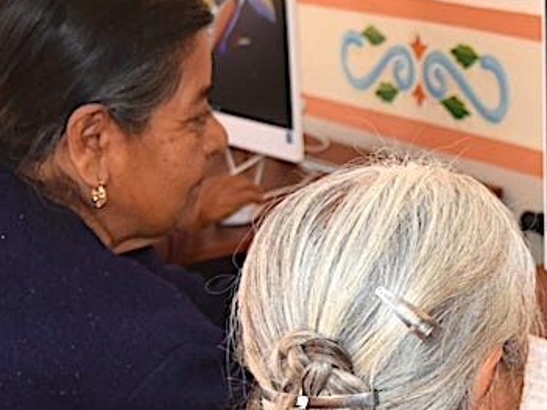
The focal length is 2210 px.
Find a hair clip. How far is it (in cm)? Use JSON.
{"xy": [337, 401], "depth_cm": 175.1}
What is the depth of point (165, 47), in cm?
232.5
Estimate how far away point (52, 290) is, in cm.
213.6
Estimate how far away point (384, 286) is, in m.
1.780
